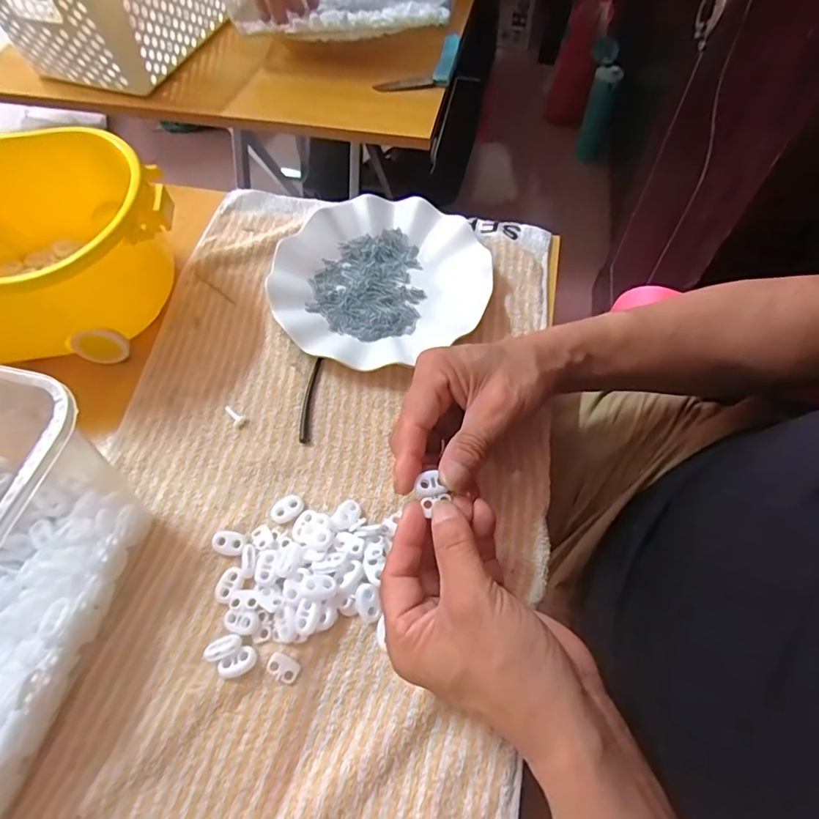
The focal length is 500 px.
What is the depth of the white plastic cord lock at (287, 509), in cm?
34.5
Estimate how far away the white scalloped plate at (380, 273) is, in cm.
43.7
